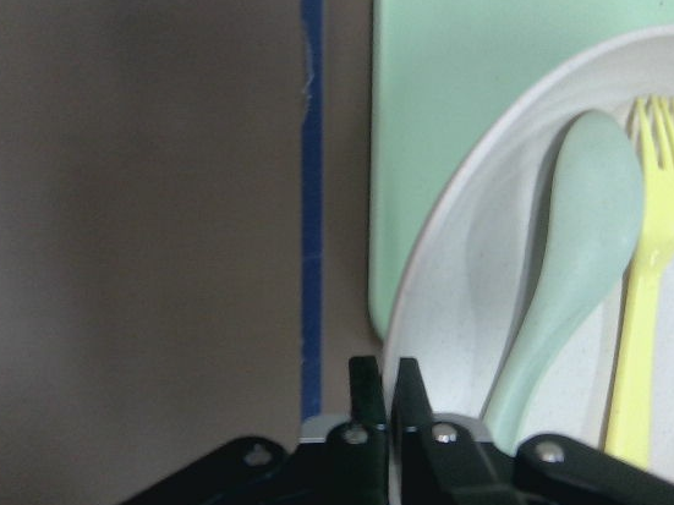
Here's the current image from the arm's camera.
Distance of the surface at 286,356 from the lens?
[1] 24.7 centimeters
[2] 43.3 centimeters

1

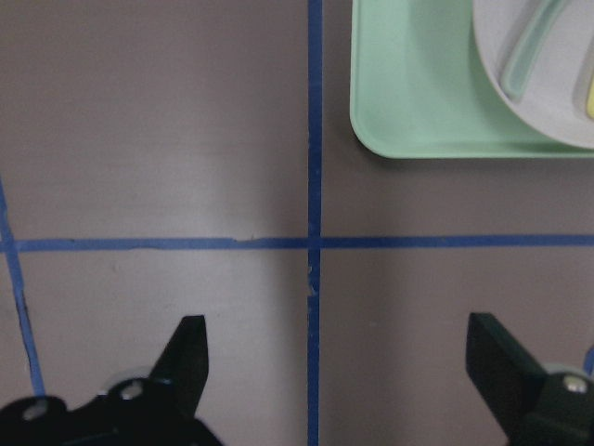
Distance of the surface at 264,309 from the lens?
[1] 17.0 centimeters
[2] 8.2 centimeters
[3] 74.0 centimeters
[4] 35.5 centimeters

4

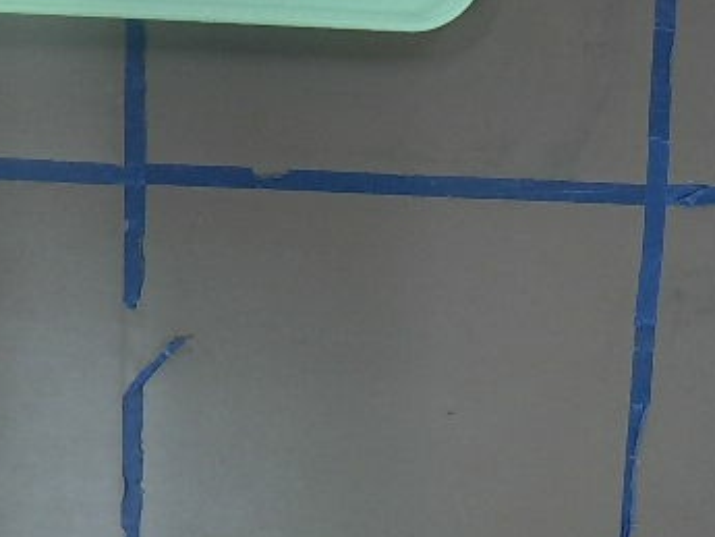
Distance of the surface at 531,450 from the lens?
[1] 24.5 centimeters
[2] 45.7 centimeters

2

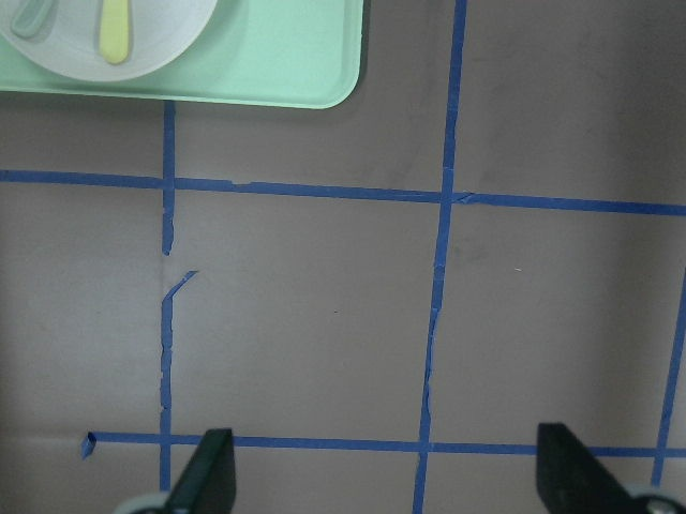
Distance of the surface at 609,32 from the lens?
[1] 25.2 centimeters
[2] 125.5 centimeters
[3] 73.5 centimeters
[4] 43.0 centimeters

4

